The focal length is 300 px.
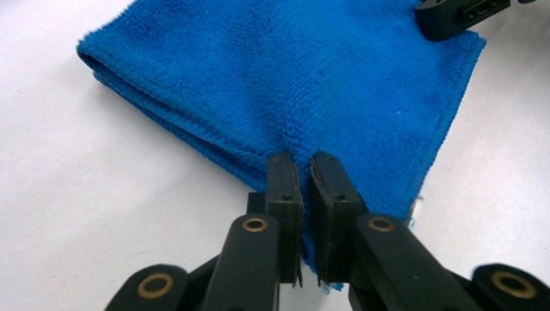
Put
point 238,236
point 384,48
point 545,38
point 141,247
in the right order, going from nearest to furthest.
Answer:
point 238,236, point 141,247, point 384,48, point 545,38

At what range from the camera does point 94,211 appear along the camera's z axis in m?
0.117

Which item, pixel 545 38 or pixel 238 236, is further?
pixel 545 38

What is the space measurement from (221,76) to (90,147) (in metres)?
0.064

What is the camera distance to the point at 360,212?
2.95 inches

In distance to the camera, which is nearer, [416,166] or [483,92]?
[416,166]

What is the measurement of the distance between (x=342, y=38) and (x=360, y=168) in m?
0.067

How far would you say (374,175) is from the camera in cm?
11.1

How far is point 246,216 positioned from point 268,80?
0.197 feet

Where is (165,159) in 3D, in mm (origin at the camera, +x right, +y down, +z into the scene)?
(-47, 2, 129)

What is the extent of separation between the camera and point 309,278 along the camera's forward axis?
0.121m

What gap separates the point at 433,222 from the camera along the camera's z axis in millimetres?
139

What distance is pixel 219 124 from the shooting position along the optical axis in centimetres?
10.4

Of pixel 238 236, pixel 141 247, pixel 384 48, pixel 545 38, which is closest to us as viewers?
pixel 238 236

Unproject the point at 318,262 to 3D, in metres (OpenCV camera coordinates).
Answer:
(0.012, 0.029, 0.081)

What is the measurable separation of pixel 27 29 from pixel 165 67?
83 millimetres

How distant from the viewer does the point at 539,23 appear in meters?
0.205

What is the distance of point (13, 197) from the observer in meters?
0.114

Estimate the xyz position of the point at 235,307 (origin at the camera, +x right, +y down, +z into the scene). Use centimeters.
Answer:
(-0.6, 2.4, 4.7)

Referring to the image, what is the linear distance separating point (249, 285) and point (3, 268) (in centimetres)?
10.9

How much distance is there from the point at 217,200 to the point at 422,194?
95 mm

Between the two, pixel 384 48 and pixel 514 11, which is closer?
pixel 384 48

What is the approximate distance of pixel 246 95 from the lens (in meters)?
0.114
